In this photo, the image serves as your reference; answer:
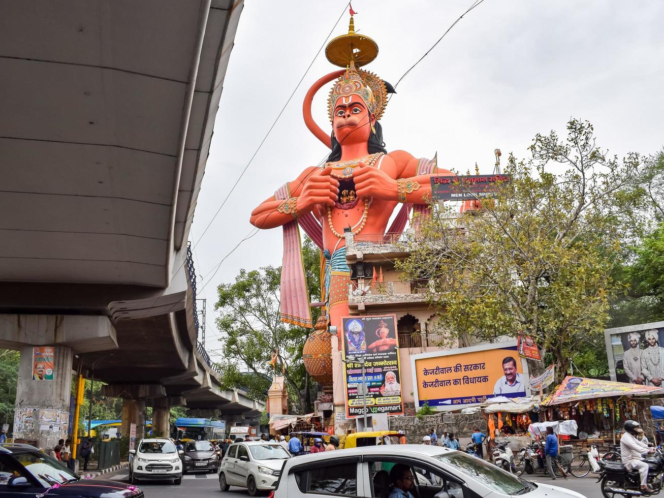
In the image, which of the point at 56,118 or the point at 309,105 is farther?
the point at 309,105

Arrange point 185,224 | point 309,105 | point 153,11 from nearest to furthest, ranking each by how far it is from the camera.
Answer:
point 153,11, point 185,224, point 309,105

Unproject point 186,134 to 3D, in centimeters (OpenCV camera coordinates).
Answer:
(-252, -199, 1053)

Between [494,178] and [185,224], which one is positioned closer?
[185,224]

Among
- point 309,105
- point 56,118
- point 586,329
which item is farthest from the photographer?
point 309,105

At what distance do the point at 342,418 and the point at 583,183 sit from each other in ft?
55.4

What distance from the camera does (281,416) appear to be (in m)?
43.4

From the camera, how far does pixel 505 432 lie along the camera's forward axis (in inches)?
837

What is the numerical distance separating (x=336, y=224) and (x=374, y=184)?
14.0ft

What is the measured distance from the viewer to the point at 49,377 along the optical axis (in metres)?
20.2

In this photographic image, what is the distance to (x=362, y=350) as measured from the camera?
29849mm

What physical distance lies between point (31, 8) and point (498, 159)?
98.7ft

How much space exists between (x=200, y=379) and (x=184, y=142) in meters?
39.8

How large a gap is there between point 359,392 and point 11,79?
75.7 feet

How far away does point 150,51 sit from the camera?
793cm

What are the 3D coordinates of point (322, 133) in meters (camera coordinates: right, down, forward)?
(-0.60, -7.53, 39.63)

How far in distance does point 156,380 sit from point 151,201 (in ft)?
114

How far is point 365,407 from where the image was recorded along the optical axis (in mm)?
22772

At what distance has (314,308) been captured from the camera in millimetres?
50294

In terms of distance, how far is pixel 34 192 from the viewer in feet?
39.3

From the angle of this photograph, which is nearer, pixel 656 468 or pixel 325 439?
pixel 656 468

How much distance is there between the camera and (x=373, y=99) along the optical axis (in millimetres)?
36482

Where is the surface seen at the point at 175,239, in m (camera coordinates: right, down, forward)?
(-4.35, -0.26, 16.89)
